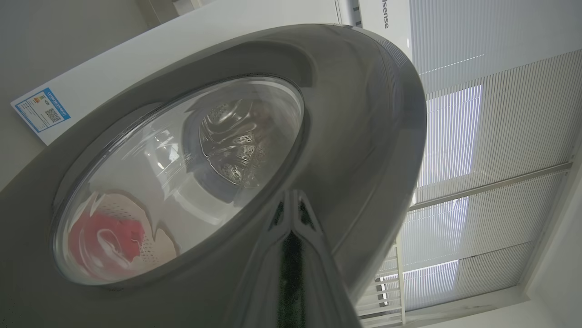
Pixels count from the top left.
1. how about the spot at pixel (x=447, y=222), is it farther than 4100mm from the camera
No.
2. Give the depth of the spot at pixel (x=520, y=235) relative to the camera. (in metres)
2.18m.
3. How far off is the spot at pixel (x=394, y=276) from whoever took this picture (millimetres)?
2370mm.
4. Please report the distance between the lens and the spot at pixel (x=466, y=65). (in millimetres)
1328mm.
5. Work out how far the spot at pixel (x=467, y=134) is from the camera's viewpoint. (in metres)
1.58m.
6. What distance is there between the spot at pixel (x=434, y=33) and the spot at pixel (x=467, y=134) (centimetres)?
77cm.
